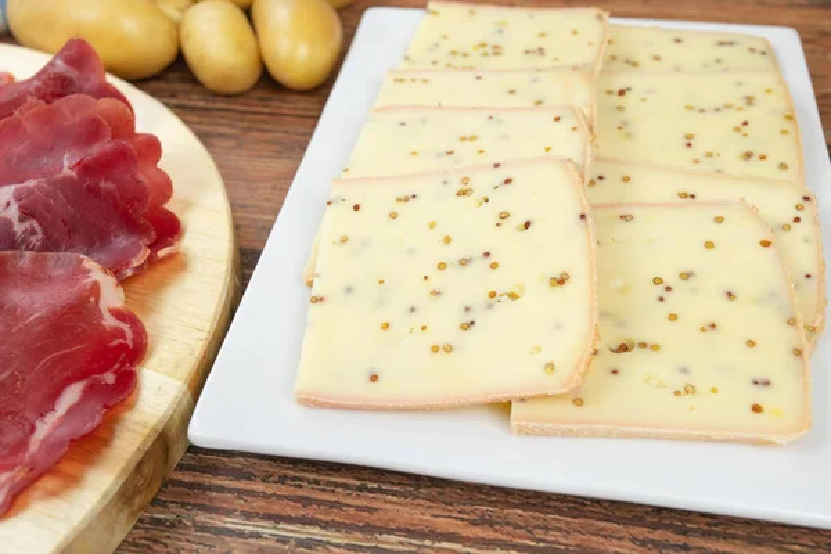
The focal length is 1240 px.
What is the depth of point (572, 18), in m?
0.48
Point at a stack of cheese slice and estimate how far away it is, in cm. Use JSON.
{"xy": [691, 255], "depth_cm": 37.5}
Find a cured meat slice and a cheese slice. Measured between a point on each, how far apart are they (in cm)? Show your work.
Cured meat slice: at (161, 240), depth ≈ 40.9 cm
Cheese slice: at (450, 290), depth ≈ 37.0 cm
Difference in the image plane ≈ 9.6 cm
Depth difference = 40.9 - 37.0 = 3.9 cm
Total distance = sqrt(difference in the image plane^2 + depth difference^2) = sqrt(9.6^2 + 3.9^2) = 10.4 cm
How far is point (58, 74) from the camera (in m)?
0.44
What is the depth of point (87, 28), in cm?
47.7
